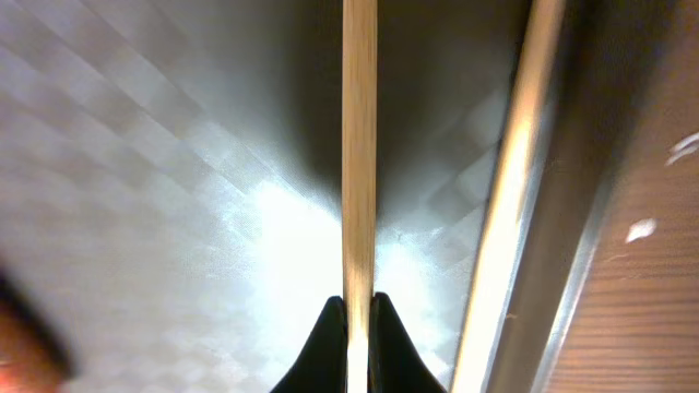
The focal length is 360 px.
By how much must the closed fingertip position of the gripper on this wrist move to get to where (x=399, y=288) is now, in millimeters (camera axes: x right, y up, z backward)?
(19, 2, -29)

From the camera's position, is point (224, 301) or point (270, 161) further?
point (224, 301)

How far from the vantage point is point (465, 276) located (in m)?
0.120

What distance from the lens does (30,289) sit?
12.9cm

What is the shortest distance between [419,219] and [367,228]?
0.071ft

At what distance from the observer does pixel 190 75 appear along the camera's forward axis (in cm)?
9.5

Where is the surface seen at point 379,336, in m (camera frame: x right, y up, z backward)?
(0.006, -0.028, -0.069)

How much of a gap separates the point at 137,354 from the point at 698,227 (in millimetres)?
205

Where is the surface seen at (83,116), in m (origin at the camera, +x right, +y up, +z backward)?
(-0.075, 0.022, -0.100)

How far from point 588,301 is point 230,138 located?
133 mm

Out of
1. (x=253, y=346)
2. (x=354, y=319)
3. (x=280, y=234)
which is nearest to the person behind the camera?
(x=354, y=319)

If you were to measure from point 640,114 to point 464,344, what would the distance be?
3.70 inches

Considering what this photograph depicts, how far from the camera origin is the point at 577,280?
0.121m

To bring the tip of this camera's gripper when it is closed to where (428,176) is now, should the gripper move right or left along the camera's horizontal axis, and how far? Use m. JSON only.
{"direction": "right", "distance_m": 0.025}

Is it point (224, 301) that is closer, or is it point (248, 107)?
point (248, 107)

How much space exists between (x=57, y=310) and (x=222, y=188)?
0.289 feet

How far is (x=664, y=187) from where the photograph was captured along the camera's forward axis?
0.106m

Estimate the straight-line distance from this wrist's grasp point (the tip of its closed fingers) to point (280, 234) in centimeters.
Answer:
3.7

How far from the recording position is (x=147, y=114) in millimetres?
100

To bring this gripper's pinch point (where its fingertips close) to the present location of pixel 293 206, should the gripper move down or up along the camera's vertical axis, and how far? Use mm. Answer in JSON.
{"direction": "up", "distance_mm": 31}

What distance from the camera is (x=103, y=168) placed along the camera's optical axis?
0.107 metres

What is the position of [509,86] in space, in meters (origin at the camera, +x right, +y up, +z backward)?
(0.044, 0.029, -0.094)

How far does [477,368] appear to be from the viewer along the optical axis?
13.8cm

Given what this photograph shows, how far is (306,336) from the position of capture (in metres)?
0.134

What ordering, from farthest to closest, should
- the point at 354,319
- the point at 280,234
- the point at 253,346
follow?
the point at 253,346, the point at 280,234, the point at 354,319

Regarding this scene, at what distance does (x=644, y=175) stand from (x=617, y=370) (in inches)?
3.33

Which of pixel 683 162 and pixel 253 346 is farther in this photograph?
pixel 253 346
